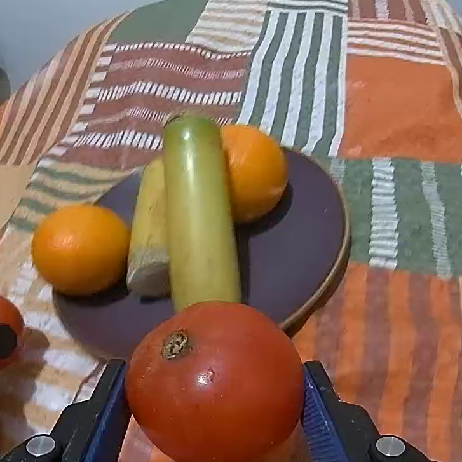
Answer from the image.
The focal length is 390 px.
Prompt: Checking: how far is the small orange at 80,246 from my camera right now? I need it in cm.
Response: Approximately 21.6 centimetres

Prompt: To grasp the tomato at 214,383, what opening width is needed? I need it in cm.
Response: Approximately 4.5 centimetres

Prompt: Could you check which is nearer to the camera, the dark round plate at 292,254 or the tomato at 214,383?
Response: The tomato

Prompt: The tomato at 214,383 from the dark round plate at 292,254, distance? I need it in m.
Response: Approximately 0.142 metres

